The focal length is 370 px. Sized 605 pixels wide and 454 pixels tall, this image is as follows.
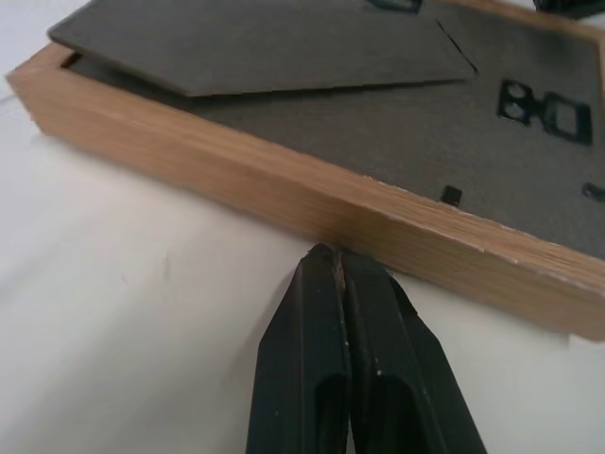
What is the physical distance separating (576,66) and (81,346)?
0.605ft

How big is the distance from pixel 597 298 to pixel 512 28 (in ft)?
0.385

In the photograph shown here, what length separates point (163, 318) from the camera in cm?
9.1

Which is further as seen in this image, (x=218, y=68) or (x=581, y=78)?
(x=581, y=78)

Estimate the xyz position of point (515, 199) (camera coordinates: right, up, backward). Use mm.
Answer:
(55, 8, -96)

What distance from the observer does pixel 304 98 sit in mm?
103

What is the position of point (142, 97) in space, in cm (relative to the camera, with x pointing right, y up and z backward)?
(-4.1, 3.3, -9.4)

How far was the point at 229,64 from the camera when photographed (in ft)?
0.327

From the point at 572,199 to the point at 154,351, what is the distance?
0.374 ft

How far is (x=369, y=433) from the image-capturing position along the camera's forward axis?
0.060m

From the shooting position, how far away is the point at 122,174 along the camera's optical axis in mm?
108

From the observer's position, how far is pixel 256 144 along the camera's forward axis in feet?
0.293

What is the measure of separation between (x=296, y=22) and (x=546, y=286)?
0.337 ft

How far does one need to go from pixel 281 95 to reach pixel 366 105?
0.024 meters

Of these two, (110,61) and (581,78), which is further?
(581,78)

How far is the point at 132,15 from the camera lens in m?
0.105

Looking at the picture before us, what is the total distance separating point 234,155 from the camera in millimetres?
87

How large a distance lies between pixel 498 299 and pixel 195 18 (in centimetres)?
11.4

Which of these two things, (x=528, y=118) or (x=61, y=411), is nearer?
(x=61, y=411)

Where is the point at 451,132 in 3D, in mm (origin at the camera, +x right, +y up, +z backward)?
(42, 27, -106)

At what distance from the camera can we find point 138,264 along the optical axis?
0.097 meters
